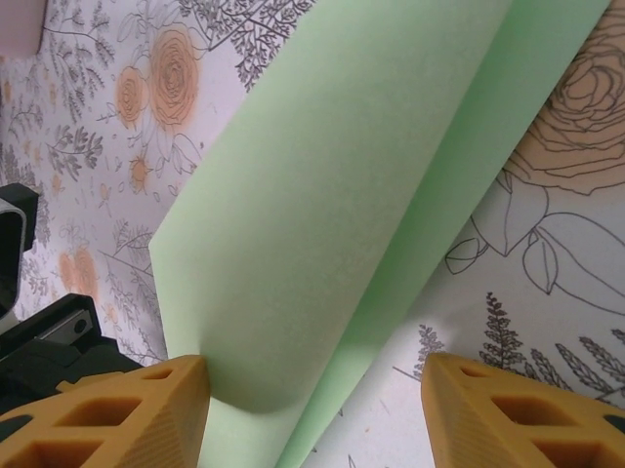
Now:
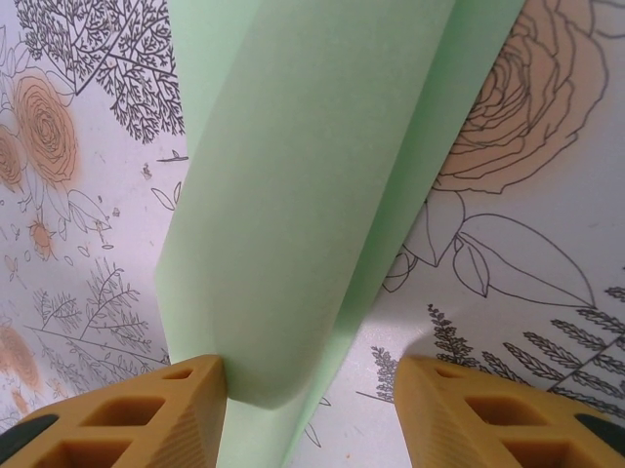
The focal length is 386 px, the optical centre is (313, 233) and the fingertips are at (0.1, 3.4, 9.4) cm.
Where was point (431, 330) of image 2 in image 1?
[484, 318]
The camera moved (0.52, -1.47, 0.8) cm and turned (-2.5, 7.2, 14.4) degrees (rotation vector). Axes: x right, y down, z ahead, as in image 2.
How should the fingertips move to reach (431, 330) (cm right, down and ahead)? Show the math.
In image 1: (484, 318)
Lens distortion: small
With the camera's turn undone = (484, 318) rotated by (2.5, -7.2, -14.4) degrees = (441, 260)
Disparity in y = 260 - 330 = -70 px
Pixels from centre = 260 - 233 = 27 px
Depth = (focal length * move down - pixels from centre * move ahead) / disparity = (386 * (-1.47) - 27 * 0.8) / (-70) = (-567.42 - 21.6) / (-70) = -589.02 / (-70) = 8.4 cm
Right of the camera = (x - centre x) * depth / focal length = (431 - 313) * 8.4 / 386 = 2.6 cm
Down from the camera = (y - centre y) * depth / focal length = (330 - 233) * 8.4 / 386 = 2.1 cm
Offset = (right, down, depth) - fingertips = (2.6, 2.1, 8.4) - (0.1, 3.4, 9.4) = (2.5, -1.3, -1.0) cm
Is that point where the fingertips would close? maybe
